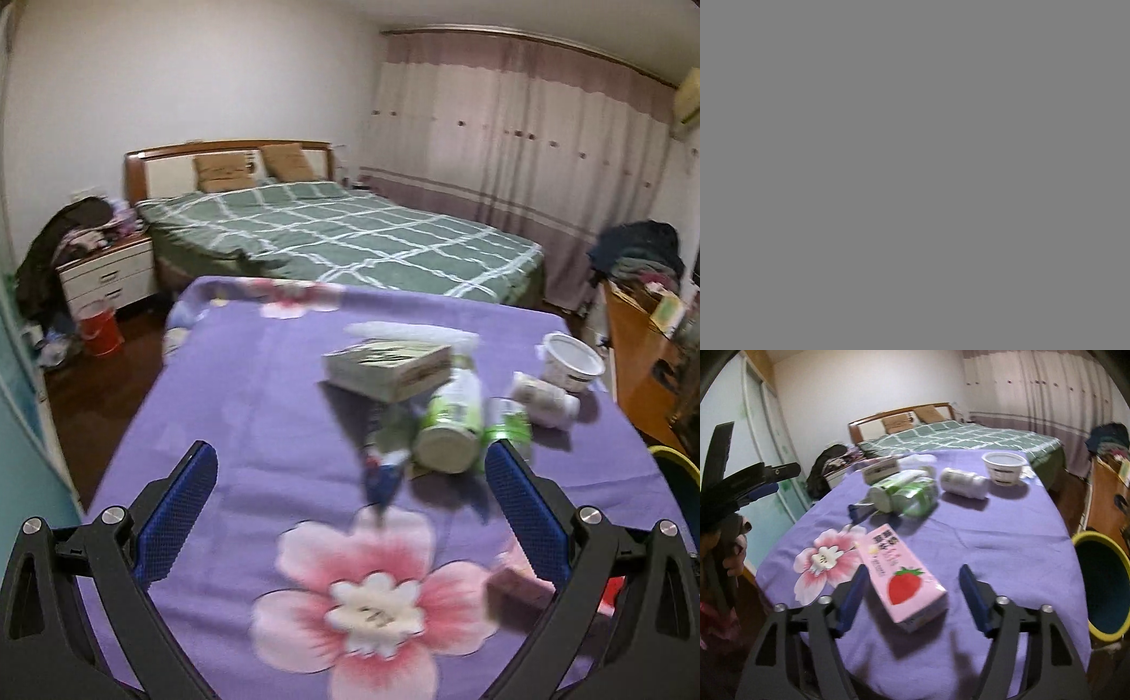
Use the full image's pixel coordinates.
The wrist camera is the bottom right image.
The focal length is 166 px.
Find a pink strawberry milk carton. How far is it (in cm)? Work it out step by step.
Pixel: (902, 576)
Edges: (876, 592), (921, 562)
Apparent span = √((921 - 876)² + (592 - 562)²) = 54 px
Actual span ≈ 4.9 cm
Depth = focal length × actual span / apparent span = 166 × 4.9 / 54 = 15.1 cm
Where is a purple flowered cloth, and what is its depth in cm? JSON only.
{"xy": [1009, 549], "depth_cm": 18.0}
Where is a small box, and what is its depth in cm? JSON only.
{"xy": [881, 470], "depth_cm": 30.2}
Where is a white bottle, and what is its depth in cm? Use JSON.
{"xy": [963, 483], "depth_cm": 26.3}
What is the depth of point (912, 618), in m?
0.115
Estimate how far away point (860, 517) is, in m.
0.313
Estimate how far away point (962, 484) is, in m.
0.265
